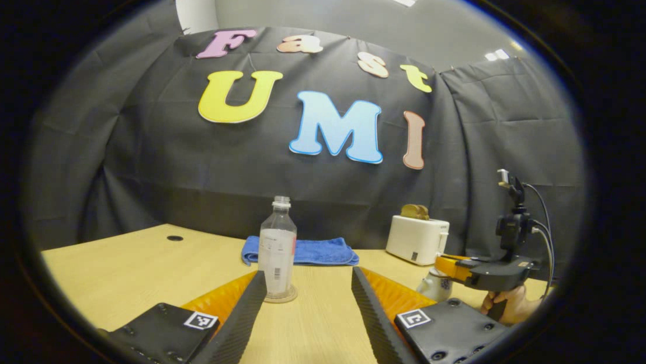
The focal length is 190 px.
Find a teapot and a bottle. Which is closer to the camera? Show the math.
Teapot: pixel (433, 283), depth ≈ 25.0 cm
Bottle: pixel (277, 256), depth ≈ 29.3 cm
Comparison: 25.0 < 29.3
Closer: teapot
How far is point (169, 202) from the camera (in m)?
0.61
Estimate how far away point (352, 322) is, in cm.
22.9
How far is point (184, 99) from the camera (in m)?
0.61
